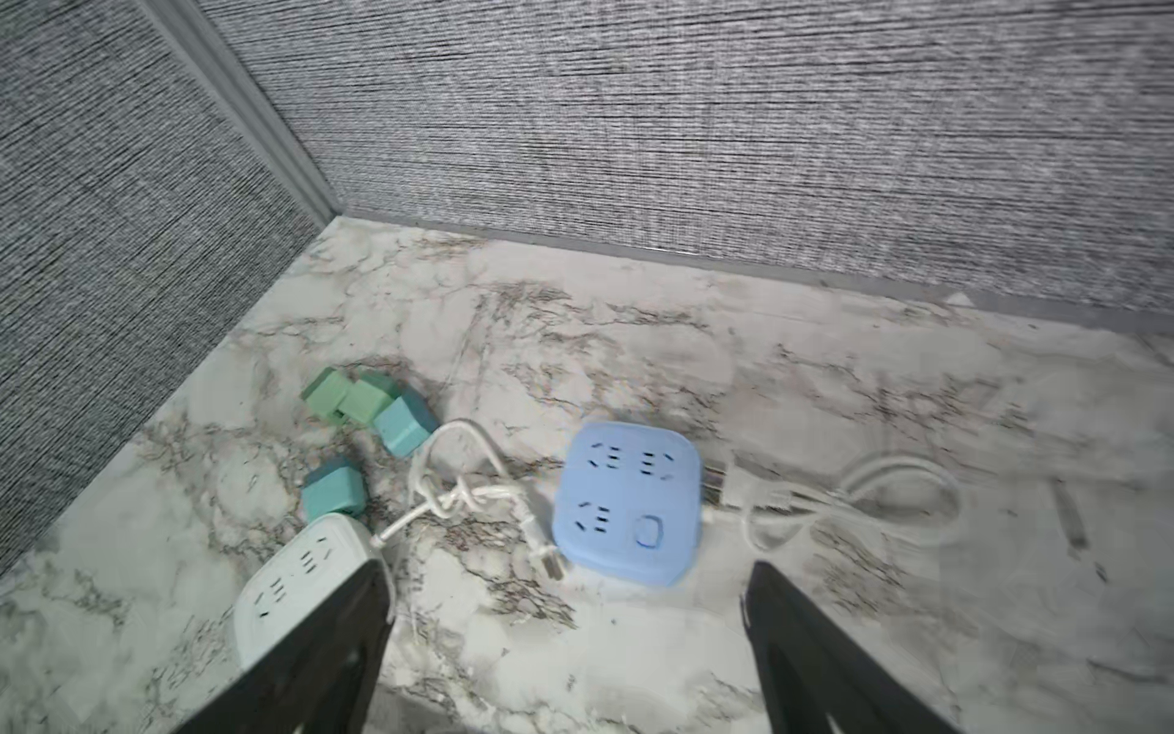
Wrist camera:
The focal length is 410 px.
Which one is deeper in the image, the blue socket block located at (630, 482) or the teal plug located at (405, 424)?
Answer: The teal plug.
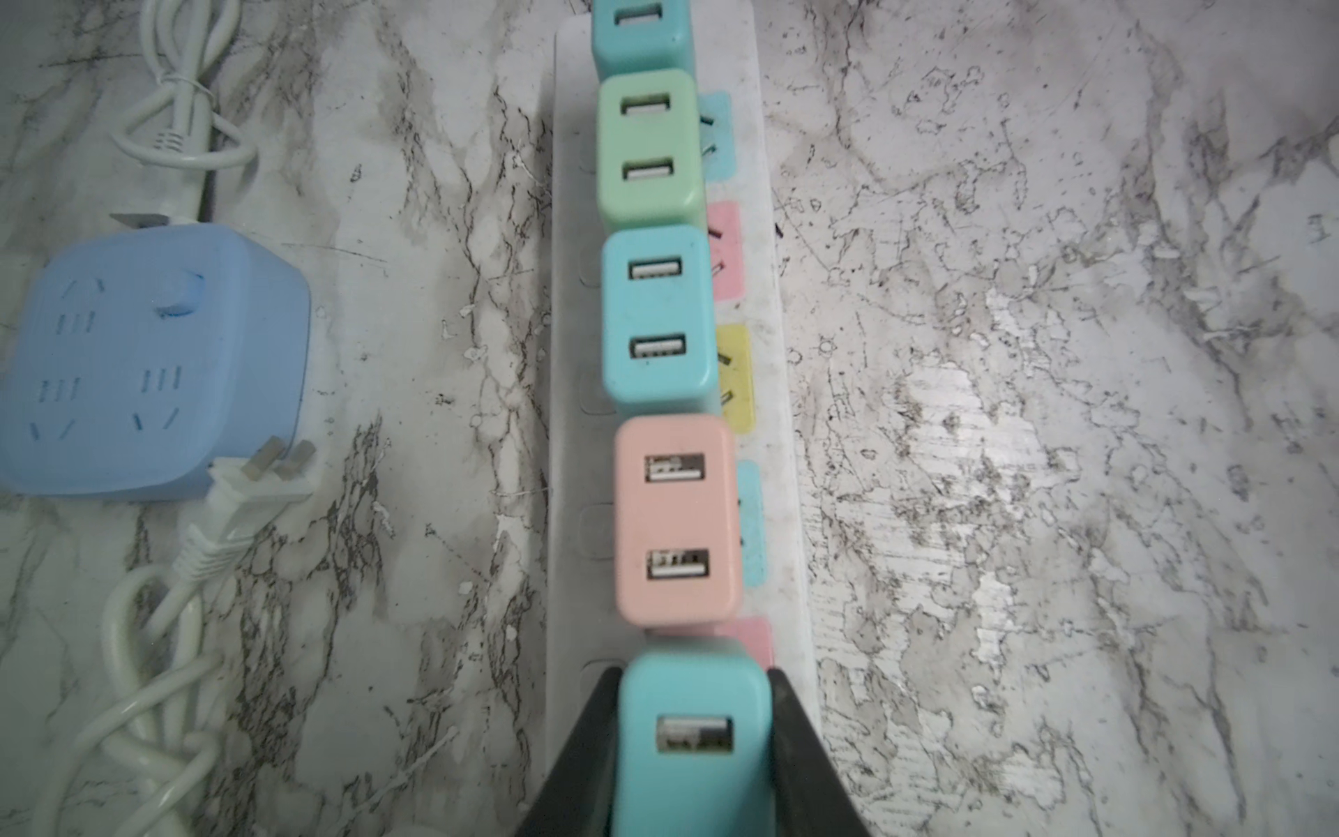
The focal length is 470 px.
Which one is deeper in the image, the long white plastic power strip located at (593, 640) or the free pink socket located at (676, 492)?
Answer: The long white plastic power strip.
